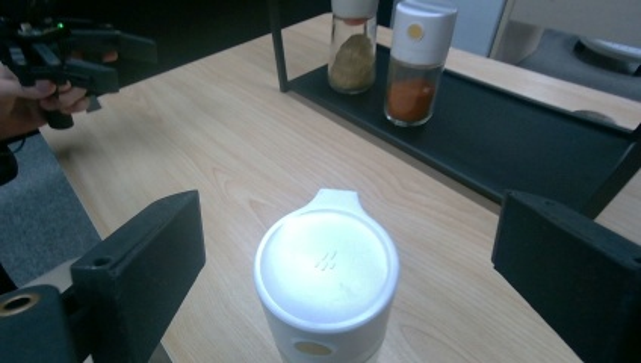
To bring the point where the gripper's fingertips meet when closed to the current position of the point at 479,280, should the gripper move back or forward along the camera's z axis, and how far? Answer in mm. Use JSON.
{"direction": "forward", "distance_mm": 179}

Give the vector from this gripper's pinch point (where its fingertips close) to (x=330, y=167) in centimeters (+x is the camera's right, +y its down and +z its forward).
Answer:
(0.4, -2.5, 31.0)

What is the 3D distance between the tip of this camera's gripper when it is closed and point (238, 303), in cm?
22.4

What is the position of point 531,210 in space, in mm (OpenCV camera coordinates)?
(52, 7, 80)

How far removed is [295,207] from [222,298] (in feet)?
0.41

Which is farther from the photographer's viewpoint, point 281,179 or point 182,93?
point 182,93

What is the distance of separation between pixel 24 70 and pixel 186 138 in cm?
19.5

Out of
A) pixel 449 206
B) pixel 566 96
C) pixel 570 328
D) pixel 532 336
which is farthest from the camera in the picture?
pixel 566 96

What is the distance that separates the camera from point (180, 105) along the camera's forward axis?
1.862 ft

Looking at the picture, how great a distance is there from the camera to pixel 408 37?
1.227 feet

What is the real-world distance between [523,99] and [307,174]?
349mm

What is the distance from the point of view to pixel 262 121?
51.5cm

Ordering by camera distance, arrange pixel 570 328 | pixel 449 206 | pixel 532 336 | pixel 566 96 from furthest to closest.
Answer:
pixel 566 96
pixel 449 206
pixel 532 336
pixel 570 328

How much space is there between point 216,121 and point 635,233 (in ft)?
1.79

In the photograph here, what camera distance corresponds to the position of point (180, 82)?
2.061 feet

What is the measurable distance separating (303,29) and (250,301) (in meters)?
0.72

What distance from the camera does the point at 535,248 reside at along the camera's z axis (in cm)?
8.0

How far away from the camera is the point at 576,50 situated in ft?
6.86

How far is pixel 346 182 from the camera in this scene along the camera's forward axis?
399 millimetres

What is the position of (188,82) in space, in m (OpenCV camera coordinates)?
(-0.252, -0.189, 0.626)

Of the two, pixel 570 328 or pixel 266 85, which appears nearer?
pixel 570 328

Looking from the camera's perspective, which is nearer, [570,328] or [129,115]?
[570,328]

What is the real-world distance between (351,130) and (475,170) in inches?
6.89

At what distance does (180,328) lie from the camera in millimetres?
281

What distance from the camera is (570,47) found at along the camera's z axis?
213.0 cm

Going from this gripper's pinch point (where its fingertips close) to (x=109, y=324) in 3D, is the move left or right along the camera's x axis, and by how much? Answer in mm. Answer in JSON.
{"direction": "left", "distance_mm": 47}

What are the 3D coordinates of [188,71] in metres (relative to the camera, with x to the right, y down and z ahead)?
(-0.265, -0.220, 0.659)
